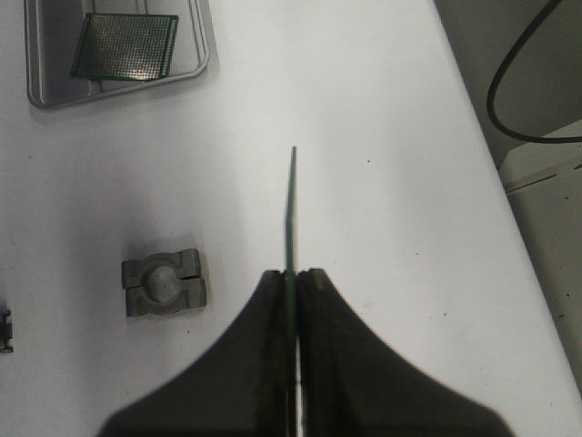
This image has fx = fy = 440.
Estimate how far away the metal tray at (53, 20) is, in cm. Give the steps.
Physical size ≈ 14.6 cm
Opposite edges: (26, 54), (207, 49)
Size in pixels = √((207 − 26)² + (54 − 49)²) = 181 px
Distance from the camera = focal length × physical size ÷ size in pixels = 440 × 14.6 ÷ 181 = 35.5 cm
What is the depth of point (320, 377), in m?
0.077
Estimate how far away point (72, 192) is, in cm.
33.4
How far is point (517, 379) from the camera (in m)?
0.274
